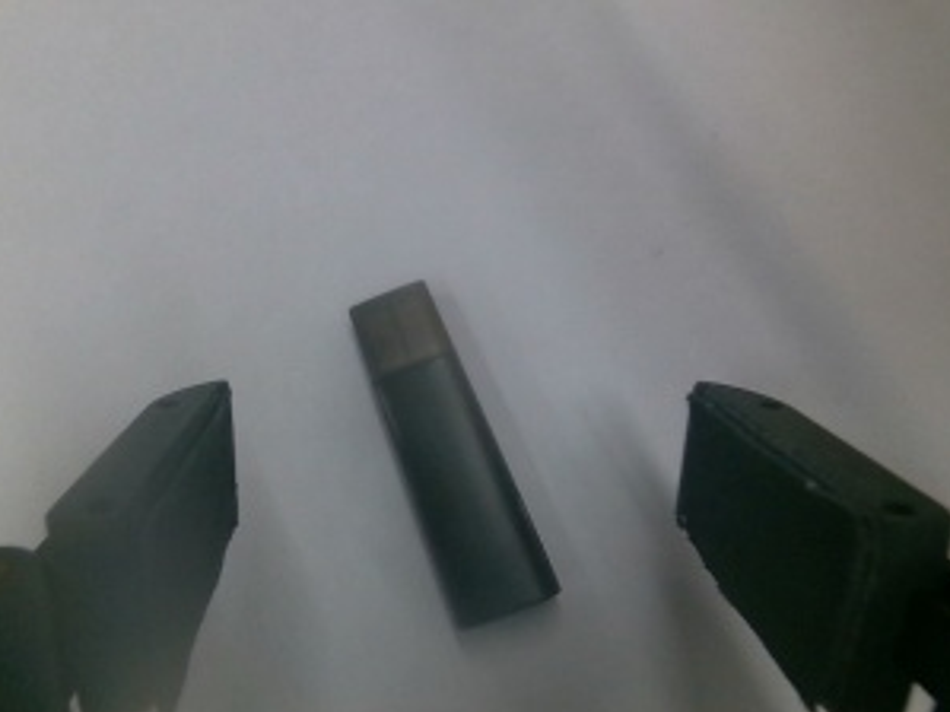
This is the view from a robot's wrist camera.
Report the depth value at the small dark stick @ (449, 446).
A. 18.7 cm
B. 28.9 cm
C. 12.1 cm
C
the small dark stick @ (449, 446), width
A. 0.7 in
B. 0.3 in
A
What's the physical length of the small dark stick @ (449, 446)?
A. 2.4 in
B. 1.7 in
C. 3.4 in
A
